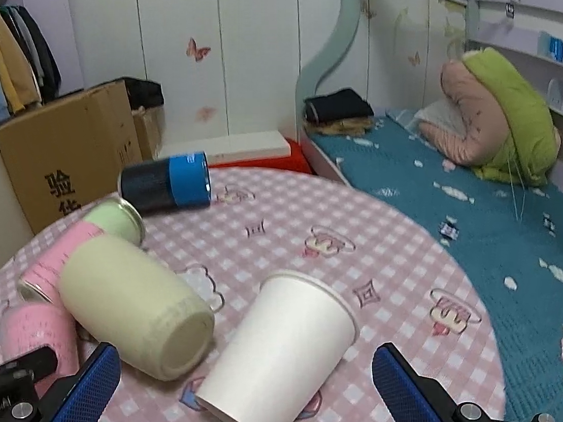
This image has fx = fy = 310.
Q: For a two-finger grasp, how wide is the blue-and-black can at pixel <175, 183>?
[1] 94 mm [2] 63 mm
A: [2]
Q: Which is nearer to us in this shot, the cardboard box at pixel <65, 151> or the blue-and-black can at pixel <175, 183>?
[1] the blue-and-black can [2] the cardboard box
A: [1]
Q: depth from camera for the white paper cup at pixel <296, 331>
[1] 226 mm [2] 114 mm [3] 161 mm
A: [3]
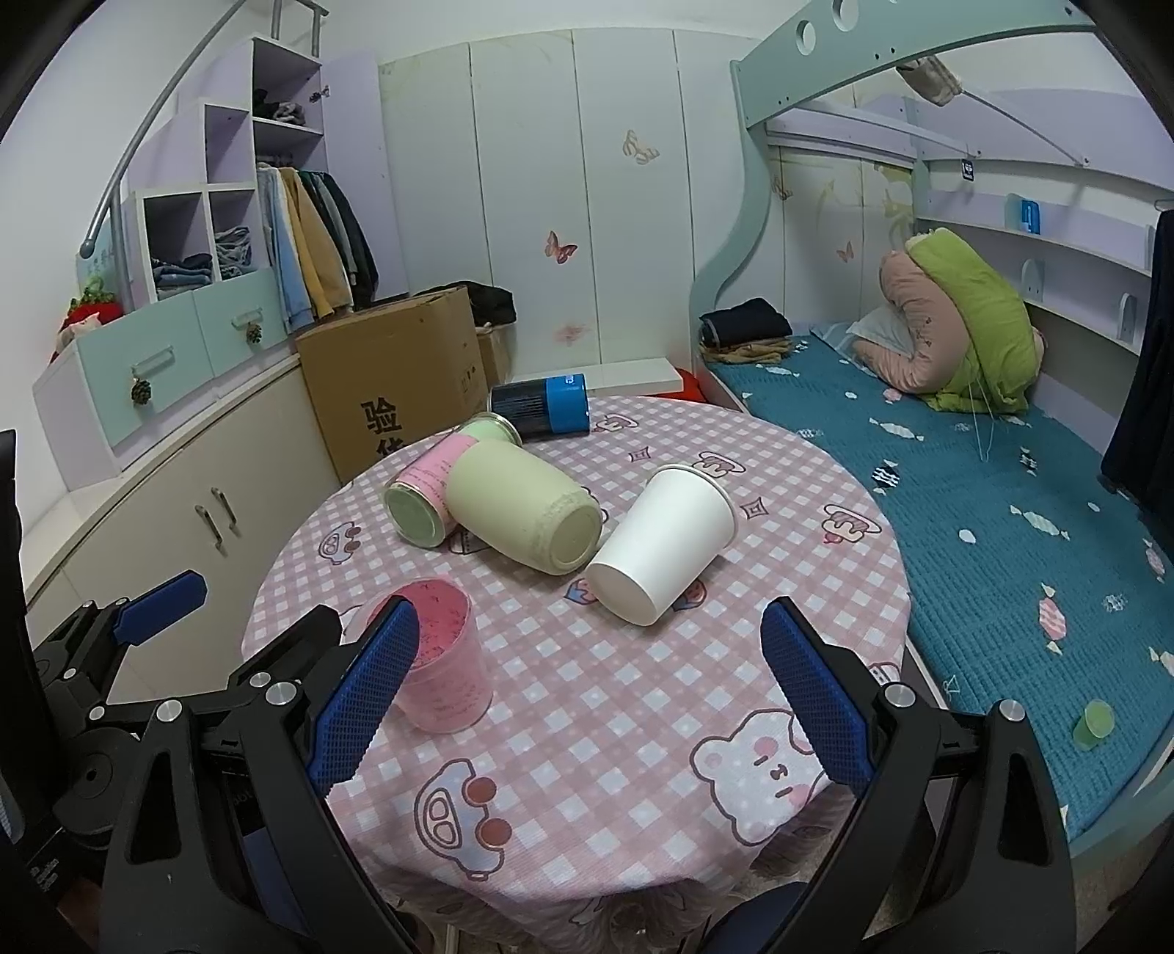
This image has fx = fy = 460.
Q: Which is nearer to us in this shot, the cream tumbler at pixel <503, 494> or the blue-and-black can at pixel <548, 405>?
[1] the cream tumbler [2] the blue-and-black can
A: [1]
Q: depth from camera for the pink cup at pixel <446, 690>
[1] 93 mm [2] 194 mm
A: [2]
